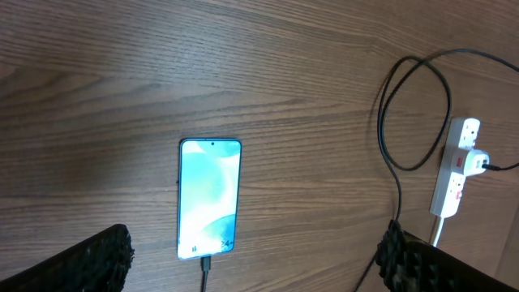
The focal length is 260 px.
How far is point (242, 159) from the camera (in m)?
0.348
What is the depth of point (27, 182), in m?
0.257
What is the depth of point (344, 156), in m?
0.421
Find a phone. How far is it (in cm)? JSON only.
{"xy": [209, 158], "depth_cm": 31.9}
